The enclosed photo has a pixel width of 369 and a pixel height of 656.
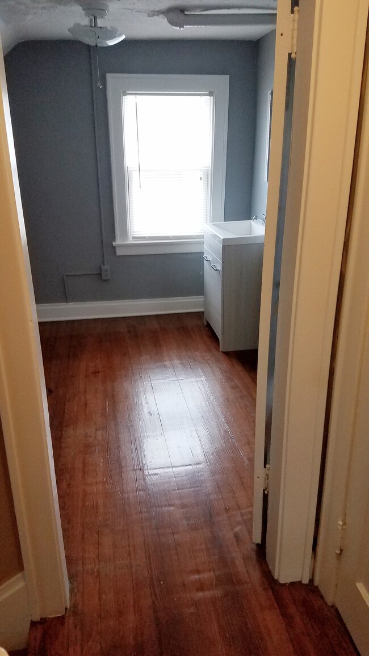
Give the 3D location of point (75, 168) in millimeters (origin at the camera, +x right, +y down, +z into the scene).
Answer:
(-932, -1358, 3998)

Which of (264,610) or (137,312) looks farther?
(137,312)

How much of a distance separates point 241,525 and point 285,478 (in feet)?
1.75

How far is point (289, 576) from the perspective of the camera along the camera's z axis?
1653 millimetres

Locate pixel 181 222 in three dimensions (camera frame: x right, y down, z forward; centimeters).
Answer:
(-3, -97, 428)

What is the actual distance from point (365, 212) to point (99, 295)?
343 cm

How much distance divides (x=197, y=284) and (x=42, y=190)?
1612 mm

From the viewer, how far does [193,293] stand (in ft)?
14.9

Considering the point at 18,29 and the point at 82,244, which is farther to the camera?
the point at 82,244

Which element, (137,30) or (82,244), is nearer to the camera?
(137,30)

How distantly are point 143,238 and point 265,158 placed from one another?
1266 millimetres

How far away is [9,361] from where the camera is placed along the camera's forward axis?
1.25 metres

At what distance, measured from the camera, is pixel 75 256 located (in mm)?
4230

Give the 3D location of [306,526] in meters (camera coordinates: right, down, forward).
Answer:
(0.41, 0.68, 1.59)

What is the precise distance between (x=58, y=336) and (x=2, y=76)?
303cm

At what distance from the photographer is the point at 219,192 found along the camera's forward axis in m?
4.23

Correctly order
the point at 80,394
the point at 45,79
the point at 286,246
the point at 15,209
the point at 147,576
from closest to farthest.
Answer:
the point at 15,209 → the point at 286,246 → the point at 147,576 → the point at 80,394 → the point at 45,79

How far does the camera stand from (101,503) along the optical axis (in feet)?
6.82

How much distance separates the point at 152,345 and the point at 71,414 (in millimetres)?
1149

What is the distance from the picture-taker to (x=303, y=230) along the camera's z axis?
1270 mm

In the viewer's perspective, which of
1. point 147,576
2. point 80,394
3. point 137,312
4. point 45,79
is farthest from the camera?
point 137,312

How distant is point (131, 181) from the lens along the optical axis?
411cm

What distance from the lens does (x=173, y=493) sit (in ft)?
7.00
